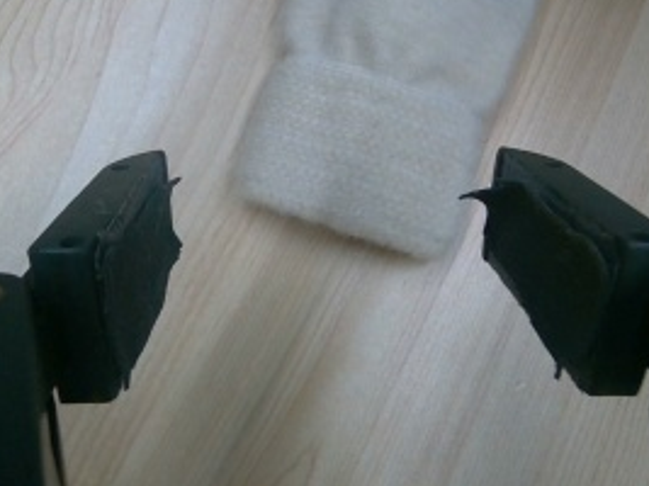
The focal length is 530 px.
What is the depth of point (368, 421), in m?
0.162
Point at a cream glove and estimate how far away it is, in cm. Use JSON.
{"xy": [409, 6], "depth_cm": 17.6}
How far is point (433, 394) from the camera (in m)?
0.166
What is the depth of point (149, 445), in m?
0.155
